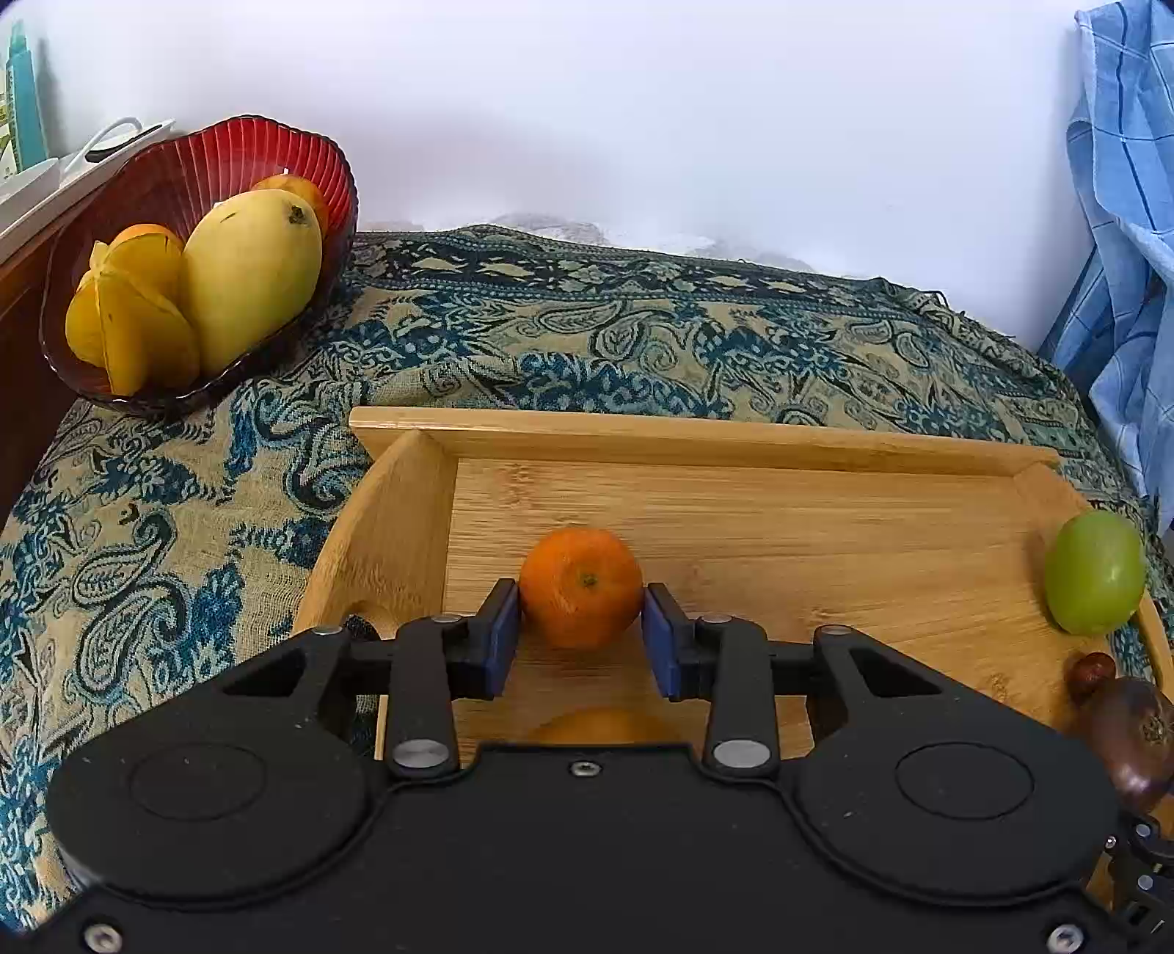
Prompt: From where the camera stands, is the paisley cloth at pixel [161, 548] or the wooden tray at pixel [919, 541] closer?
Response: The paisley cloth.

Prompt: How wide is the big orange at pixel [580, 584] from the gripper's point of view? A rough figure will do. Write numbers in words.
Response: Three centimetres.

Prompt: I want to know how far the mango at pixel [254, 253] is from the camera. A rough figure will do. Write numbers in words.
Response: Twenty centimetres.

